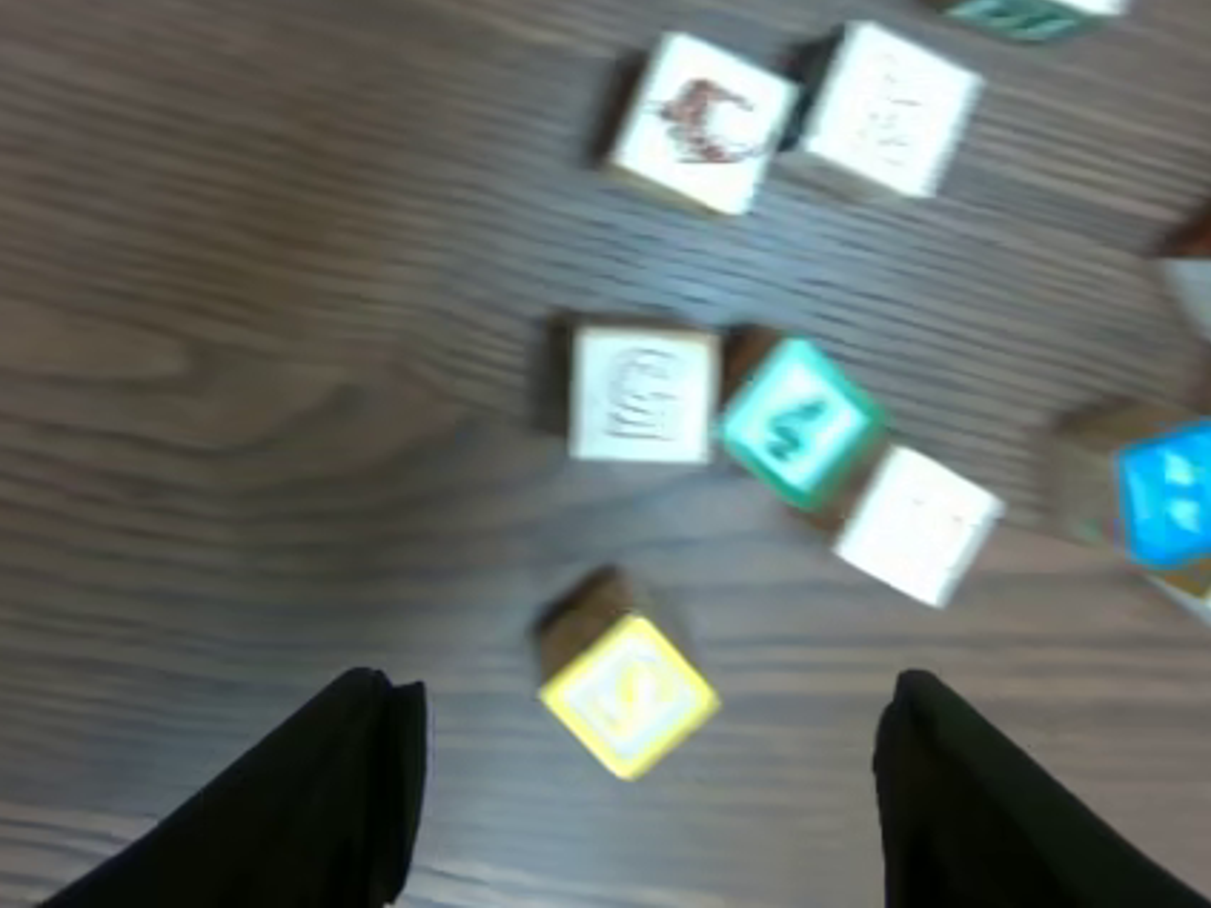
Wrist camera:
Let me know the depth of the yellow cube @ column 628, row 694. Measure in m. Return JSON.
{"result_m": 0.215}

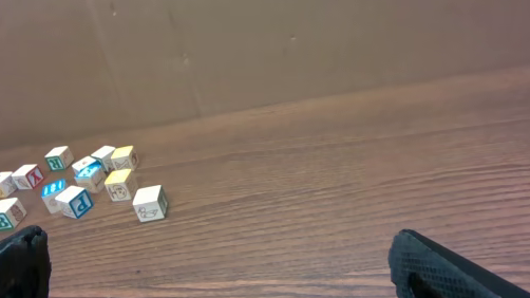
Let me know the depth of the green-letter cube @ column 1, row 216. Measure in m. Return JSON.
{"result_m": 0.459}

